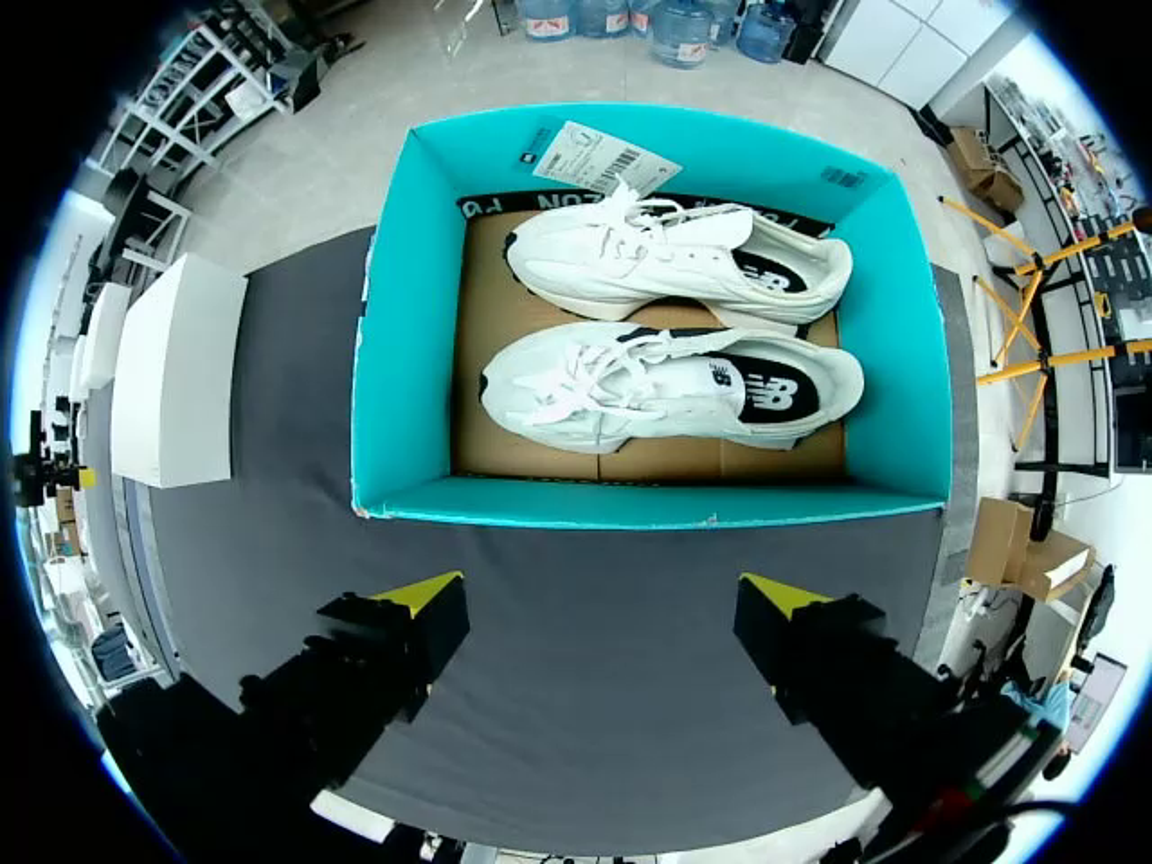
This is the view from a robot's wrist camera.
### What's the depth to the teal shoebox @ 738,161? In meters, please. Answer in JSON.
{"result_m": 0.233}

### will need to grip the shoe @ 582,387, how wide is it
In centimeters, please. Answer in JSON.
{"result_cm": 7.1}

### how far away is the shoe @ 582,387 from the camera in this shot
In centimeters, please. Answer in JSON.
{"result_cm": 24.2}

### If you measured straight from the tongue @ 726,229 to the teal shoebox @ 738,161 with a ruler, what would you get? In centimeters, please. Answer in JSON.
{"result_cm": 9.4}

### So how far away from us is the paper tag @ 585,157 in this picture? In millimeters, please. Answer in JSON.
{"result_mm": 245}

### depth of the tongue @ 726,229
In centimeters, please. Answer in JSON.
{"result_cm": 21.7}

